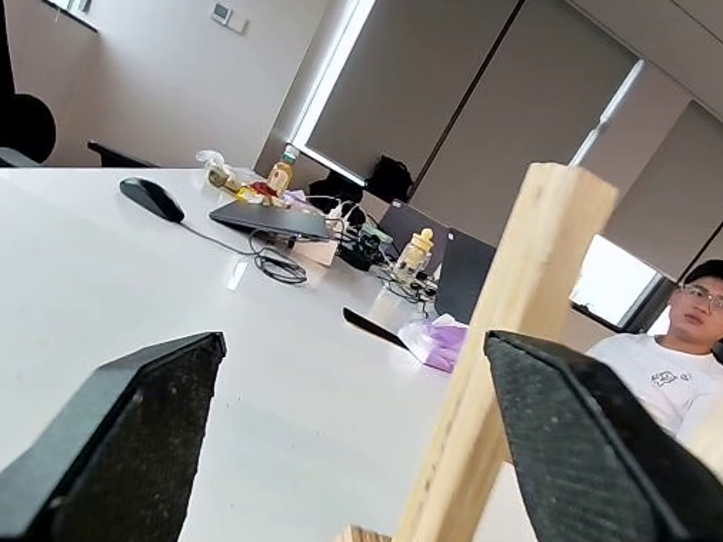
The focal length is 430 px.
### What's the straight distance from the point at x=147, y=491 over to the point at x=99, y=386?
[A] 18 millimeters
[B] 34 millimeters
[A]

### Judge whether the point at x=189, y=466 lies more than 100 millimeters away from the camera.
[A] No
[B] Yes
[A]

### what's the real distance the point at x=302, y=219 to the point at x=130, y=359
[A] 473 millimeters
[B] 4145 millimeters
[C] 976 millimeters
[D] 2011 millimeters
[C]

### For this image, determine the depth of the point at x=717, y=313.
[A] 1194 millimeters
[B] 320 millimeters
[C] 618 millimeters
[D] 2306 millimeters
[A]

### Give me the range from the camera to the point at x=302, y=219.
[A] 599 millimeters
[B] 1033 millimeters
[B]

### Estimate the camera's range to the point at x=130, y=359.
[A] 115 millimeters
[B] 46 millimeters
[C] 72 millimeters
[C]

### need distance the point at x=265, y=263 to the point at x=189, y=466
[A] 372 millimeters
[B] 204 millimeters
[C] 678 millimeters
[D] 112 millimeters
[C]

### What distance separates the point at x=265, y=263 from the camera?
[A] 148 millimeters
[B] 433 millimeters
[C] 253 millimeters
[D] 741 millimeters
[D]

